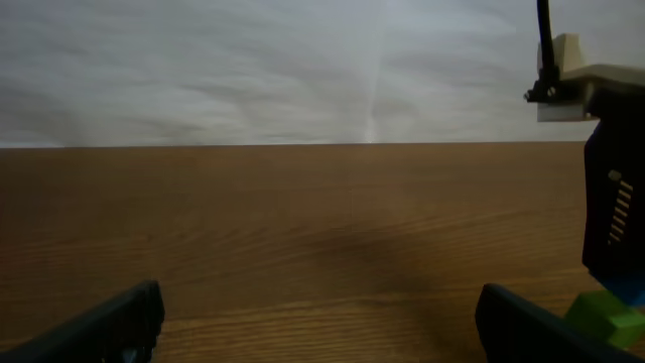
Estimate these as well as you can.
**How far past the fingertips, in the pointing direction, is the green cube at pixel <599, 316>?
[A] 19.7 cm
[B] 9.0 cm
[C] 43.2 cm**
[B]

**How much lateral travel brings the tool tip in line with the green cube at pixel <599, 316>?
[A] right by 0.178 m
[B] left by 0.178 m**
[A]

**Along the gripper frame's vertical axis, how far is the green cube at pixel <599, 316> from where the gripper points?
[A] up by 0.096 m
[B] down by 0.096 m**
[B]

